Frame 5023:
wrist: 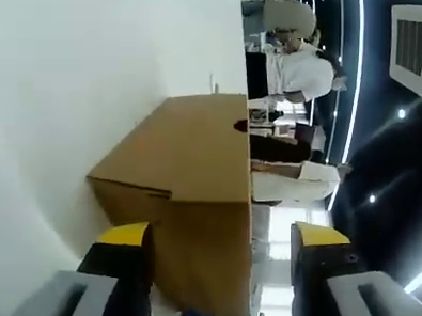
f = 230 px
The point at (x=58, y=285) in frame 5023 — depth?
About 0.05 m.
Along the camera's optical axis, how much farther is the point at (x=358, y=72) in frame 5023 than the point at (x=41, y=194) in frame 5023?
The gap is 3.19 m.
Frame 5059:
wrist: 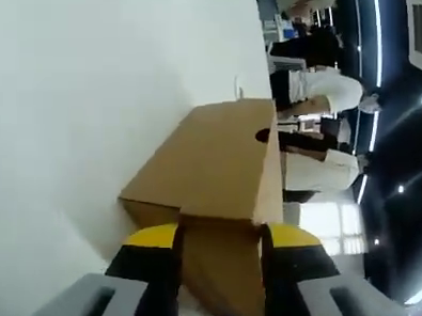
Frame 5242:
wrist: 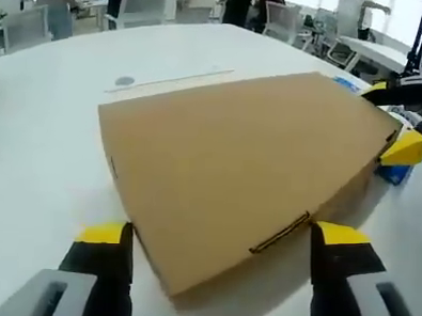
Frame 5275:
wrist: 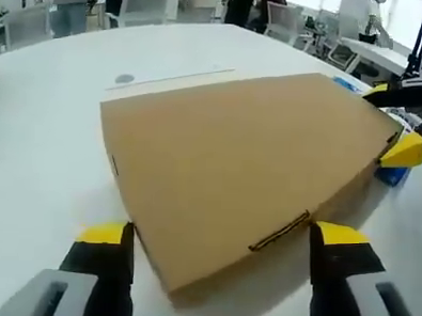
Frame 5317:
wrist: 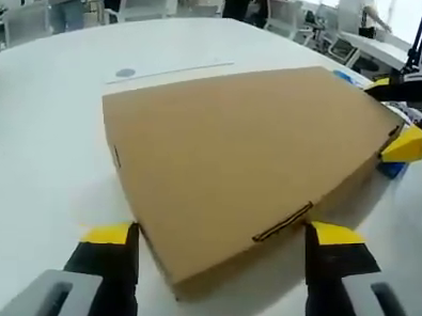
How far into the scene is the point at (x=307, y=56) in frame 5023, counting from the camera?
It's roughly 1.72 m from the lens.
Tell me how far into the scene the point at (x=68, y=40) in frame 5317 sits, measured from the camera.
The depth is 0.59 m.
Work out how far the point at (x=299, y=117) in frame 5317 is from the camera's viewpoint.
Looks like 0.17 m.
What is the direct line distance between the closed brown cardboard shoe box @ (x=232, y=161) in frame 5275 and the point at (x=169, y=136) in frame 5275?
It's about 0.04 m.
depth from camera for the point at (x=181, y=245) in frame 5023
It's roughly 0.15 m from the lens.
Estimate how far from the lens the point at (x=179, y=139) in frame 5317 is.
It's roughly 0.14 m from the lens.
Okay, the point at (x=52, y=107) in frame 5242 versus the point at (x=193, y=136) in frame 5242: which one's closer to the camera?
The closer one is the point at (x=193, y=136) in frame 5242.
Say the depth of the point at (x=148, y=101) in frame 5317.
The depth is 0.16 m.
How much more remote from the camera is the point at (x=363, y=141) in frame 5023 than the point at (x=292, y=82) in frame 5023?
Roughly 1.82 m farther from the camera.
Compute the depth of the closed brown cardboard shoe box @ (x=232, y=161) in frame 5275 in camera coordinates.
Looks like 0.13 m.
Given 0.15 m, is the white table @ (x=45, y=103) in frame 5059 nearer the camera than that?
yes
